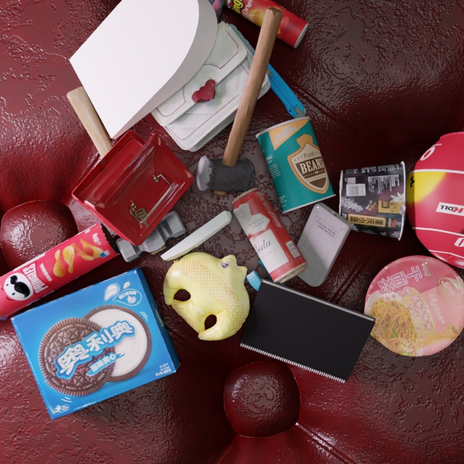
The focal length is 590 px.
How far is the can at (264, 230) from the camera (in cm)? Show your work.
Edges: (242, 192), (293, 277)
True size ≈ 17.5 cm
Apparent size = √((293 - 242)² + (277 - 192)²) = 99 px
Distance = focal length × true size / apparent size = 590 × 17.5 / 99 = 104.3 cm
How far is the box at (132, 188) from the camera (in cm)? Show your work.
Edges: (167, 146), (100, 220)
True size ≈ 16.8 cm
Apparent size = √((167 - 100)² + (220 - 146)²) = 100 px
Distance = focal length × true size / apparent size = 590 × 16.8 / 100 = 99.1 cm
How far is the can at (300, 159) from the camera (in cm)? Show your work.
Edges: (280, 123), (308, 205)
True size ≈ 15.2 cm
Apparent size = √((308 - 280)² + (205 - 123)²) = 87 px
Distance = focal length × true size / apparent size = 590 × 15.2 / 87 = 103.1 cm
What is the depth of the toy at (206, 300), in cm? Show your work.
Edges: (206, 252), (206, 340)
True size ≈ 15.7 cm
Apparent size = 340 - 252 = 88 px
Distance = focal length × true size / apparent size = 590 × 15.7 / 88 = 105.3 cm
